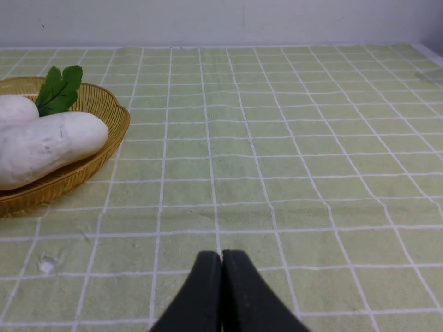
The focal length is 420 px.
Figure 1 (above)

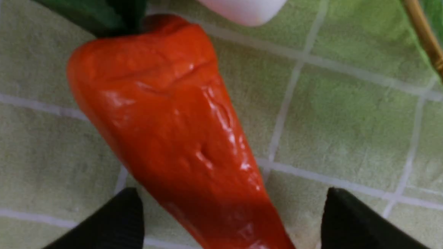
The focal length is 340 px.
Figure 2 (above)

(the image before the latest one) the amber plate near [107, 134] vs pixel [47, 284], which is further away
amber plate near [107, 134]
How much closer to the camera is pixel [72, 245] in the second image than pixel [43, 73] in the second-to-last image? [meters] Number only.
0.555
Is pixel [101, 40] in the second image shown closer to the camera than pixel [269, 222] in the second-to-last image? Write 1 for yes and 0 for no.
1
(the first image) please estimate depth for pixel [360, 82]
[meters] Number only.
0.615
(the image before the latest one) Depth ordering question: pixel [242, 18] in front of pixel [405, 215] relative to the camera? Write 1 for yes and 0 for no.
0
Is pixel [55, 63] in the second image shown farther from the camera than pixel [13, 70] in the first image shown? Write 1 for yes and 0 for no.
0
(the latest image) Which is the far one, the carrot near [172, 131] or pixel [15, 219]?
pixel [15, 219]
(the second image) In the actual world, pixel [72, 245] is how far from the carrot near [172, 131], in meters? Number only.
0.035
